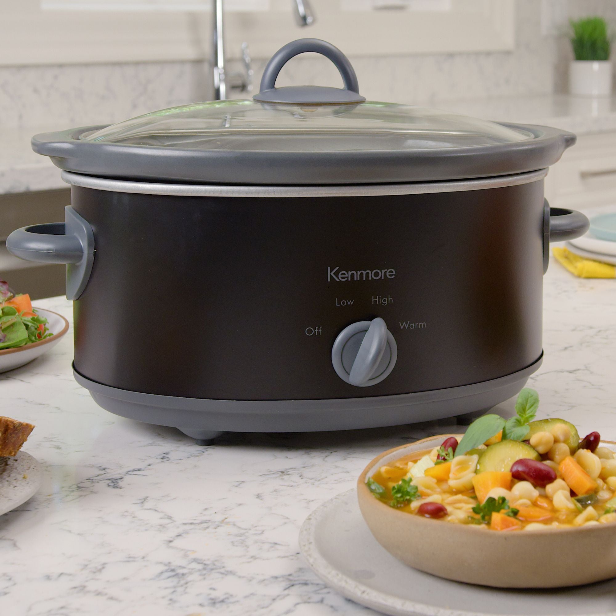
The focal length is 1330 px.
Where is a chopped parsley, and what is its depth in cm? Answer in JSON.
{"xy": [494, 508], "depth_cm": 64.8}
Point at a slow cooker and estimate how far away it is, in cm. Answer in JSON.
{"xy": [304, 258], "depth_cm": 81.3}
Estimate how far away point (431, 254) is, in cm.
83.1
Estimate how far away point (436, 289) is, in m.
0.837
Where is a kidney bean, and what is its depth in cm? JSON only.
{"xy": [532, 472], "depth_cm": 66.4}
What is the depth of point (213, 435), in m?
0.861
